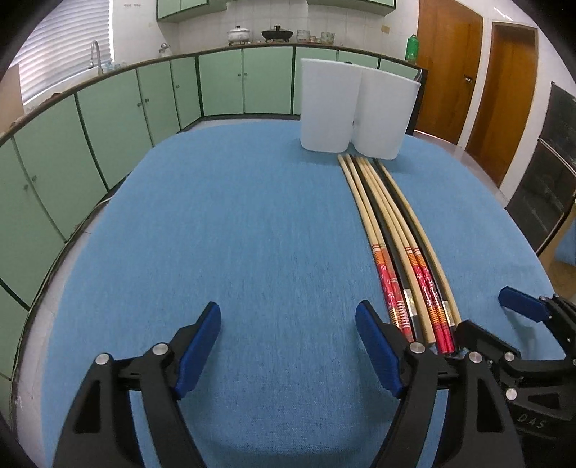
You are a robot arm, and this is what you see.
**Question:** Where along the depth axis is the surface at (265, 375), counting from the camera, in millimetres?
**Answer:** 102mm

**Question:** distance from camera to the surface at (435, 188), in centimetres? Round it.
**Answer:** 23cm

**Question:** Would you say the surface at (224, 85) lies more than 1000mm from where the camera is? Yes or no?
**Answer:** Yes

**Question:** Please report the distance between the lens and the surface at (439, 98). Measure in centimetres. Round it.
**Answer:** 170cm

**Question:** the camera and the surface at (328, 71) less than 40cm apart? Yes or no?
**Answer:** Yes

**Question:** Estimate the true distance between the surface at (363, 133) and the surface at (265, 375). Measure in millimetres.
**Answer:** 282mm

